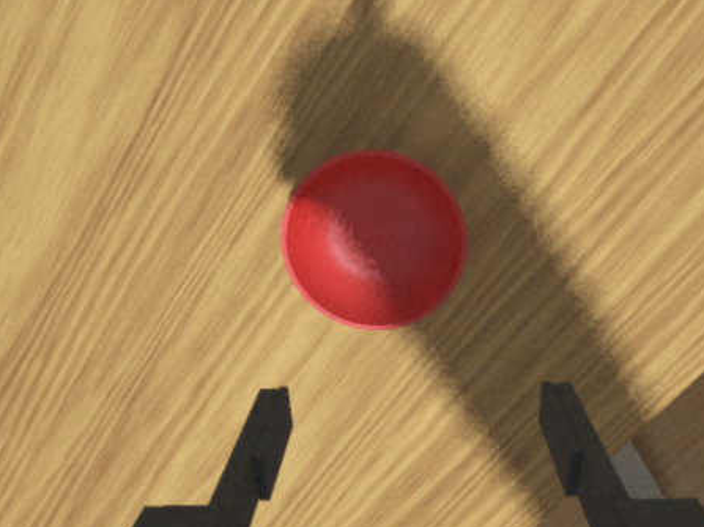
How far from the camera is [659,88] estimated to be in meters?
0.27

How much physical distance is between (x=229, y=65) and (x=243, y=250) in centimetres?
10.6

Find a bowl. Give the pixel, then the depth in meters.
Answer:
[374,239], 0.309 meters

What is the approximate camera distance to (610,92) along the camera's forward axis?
0.888 feet

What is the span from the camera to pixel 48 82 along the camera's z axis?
0.31 metres

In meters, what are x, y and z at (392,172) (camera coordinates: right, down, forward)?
(0.023, -0.050, 0.287)

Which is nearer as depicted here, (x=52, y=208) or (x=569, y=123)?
(x=569, y=123)

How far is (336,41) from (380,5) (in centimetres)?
2.9

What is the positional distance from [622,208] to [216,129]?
23.6 cm

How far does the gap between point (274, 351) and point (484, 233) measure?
0.15 metres

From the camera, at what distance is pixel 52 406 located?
381 millimetres

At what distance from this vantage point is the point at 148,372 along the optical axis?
36.3 centimetres

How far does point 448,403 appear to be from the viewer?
34.1 cm

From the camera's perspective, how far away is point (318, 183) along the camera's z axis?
0.29m

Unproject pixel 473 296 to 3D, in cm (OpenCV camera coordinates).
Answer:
(7.5, 2.0, 31.6)

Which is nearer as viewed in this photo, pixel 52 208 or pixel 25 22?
pixel 25 22

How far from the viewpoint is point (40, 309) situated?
0.36 metres
